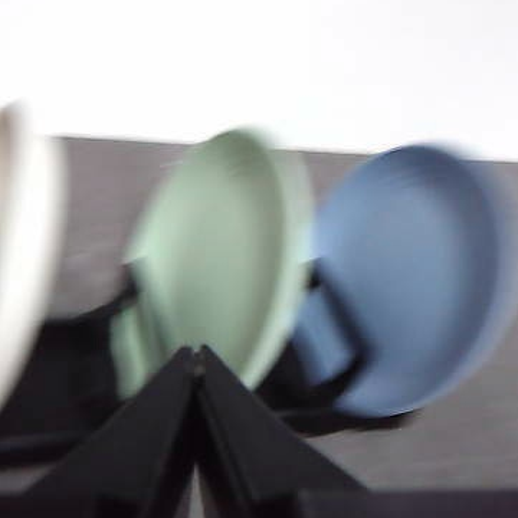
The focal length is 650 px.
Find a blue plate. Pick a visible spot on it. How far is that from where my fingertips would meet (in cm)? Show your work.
Where the fingertips would meet: at (198, 392), depth ≈ 12.3 cm
Blue plate: at (417, 248), depth ≈ 48.8 cm
Forward = object depth - fingertip depth = 48.8 - 12.3 = 36.5 cm
Right of the fingertips ≈ 16.6 cm
Down from the fingertips ≈ -2.0 cm
Distance = √(forward² + right² + down²) = √(36.5² + 16.6² + (-2.0)²) = 40.1 cm
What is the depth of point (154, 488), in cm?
8.2
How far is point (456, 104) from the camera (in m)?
0.911
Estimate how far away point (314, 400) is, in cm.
49.1
